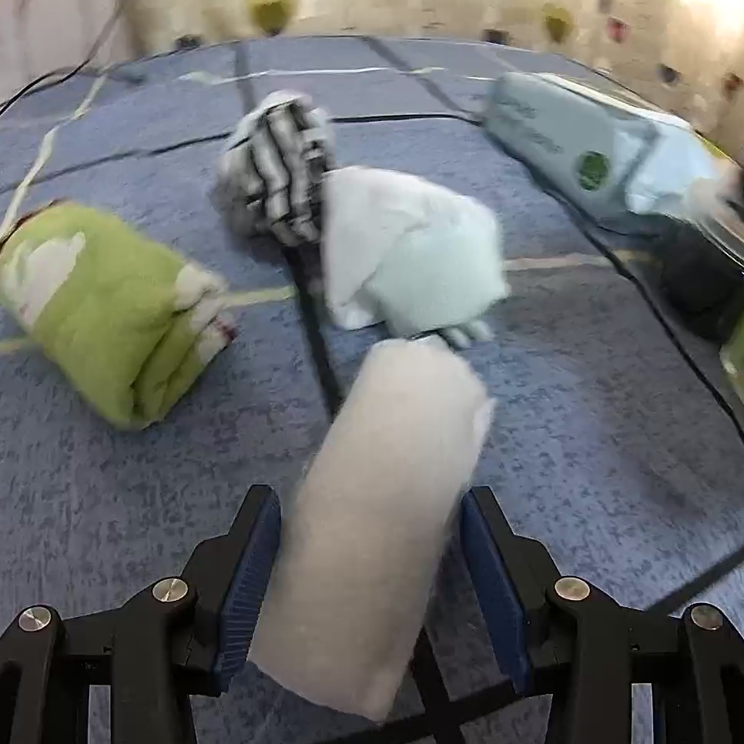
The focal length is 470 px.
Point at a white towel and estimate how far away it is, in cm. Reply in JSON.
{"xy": [366, 530], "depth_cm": 10.4}
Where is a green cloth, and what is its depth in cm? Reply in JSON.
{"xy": [109, 301], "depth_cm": 13.5}
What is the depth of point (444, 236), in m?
0.153
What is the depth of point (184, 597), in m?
0.073
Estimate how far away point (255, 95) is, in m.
0.322
